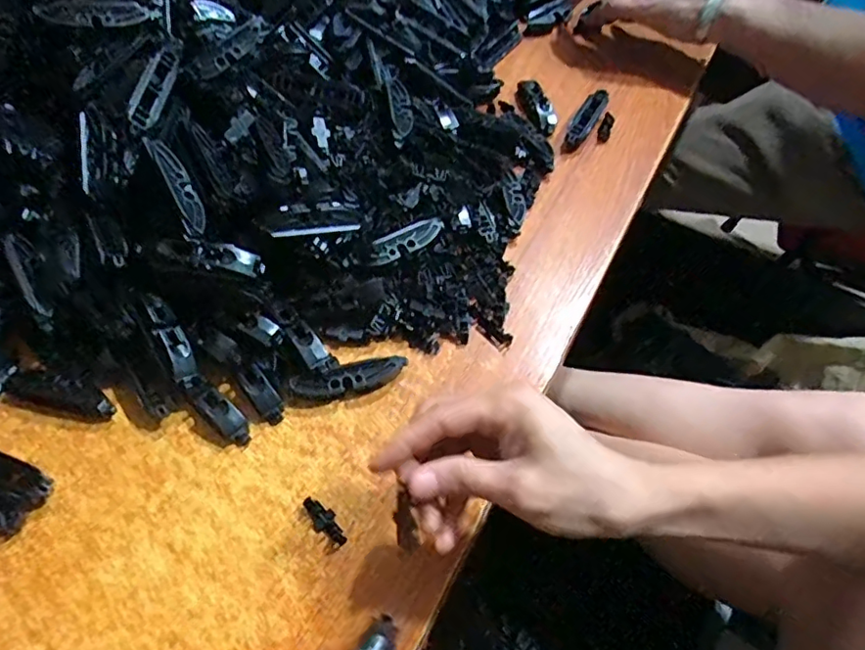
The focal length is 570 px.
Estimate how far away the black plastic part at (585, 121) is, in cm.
52.6
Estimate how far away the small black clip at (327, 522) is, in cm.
34.3
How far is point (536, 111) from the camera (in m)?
0.534
